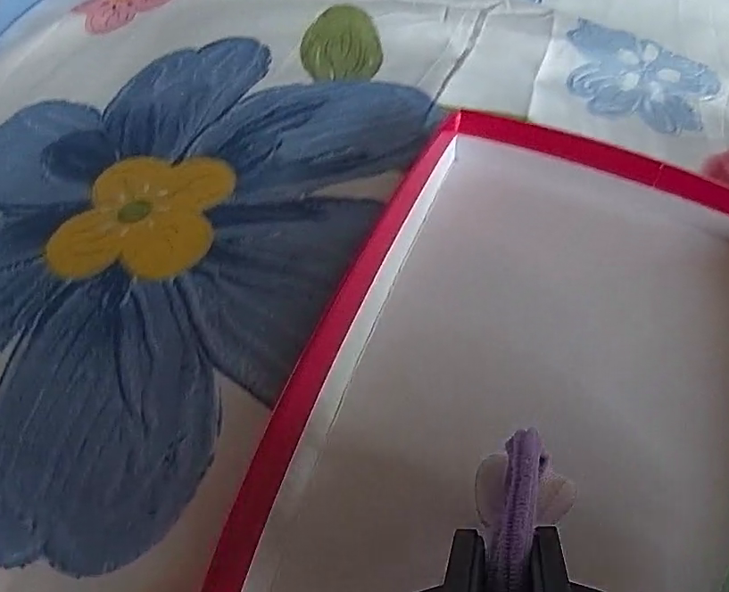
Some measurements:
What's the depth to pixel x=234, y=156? Looks like 24.7 cm.
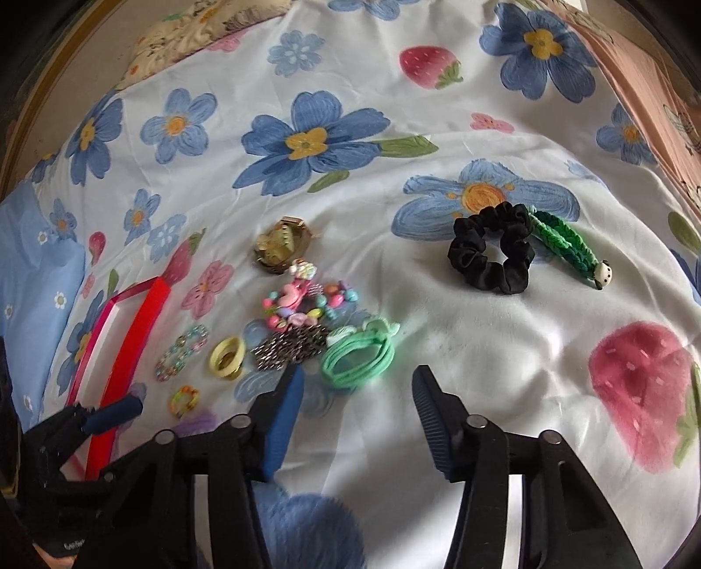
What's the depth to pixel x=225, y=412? Looks like 15.8 cm.
